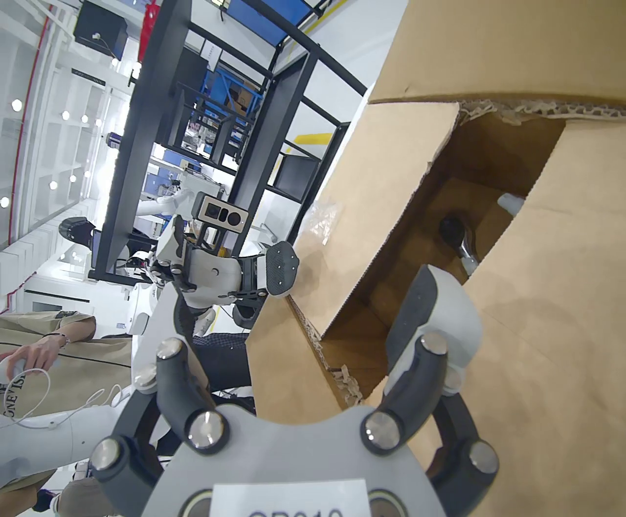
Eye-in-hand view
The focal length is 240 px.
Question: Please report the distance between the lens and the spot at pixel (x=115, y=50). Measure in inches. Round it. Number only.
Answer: 107

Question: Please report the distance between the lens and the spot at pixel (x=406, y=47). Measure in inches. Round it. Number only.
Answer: 8

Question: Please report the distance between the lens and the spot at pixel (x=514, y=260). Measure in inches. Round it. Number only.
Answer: 5

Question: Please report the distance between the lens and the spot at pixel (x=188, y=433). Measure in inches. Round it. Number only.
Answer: 2

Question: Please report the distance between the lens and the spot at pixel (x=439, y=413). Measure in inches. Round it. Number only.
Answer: 3

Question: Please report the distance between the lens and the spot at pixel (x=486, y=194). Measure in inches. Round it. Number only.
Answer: 11

